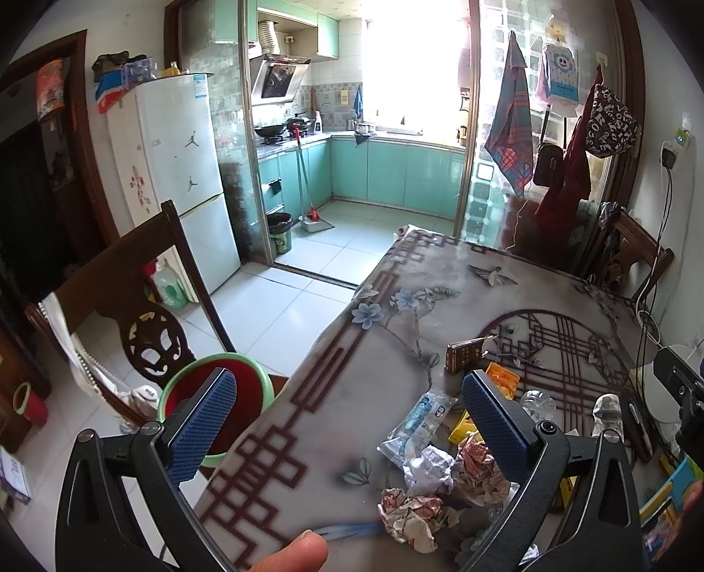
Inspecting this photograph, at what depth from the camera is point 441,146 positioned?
2.18 m

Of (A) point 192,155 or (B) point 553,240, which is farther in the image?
(A) point 192,155

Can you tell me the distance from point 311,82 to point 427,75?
4.711ft

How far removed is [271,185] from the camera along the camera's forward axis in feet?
6.62

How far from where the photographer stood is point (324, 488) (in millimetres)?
263

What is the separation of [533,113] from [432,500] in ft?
4.07

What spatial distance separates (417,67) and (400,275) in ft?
9.39

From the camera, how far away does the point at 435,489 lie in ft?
0.72

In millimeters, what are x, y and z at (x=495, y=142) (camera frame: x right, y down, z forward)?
(593, -588, 847)

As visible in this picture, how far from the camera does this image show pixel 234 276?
6.196ft

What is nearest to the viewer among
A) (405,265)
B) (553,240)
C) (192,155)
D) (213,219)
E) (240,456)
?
(240,456)

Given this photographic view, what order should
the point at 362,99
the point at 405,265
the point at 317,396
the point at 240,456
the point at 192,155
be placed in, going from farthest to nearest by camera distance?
the point at 362,99 → the point at 192,155 → the point at 405,265 → the point at 317,396 → the point at 240,456

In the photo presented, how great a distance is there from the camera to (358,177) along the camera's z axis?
272.5 cm

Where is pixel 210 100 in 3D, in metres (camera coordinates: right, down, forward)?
(-0.925, -1.277, 1.330)

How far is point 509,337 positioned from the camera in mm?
438

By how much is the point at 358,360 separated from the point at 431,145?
8.056ft

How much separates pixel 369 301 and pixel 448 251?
0.29 m

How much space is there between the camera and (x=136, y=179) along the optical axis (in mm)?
1148

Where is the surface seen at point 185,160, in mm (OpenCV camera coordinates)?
(-932, -739, 1219)

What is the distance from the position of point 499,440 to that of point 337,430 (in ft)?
0.98

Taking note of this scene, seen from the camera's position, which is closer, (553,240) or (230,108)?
(553,240)

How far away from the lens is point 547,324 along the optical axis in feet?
1.50

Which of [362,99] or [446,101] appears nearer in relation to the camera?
[446,101]
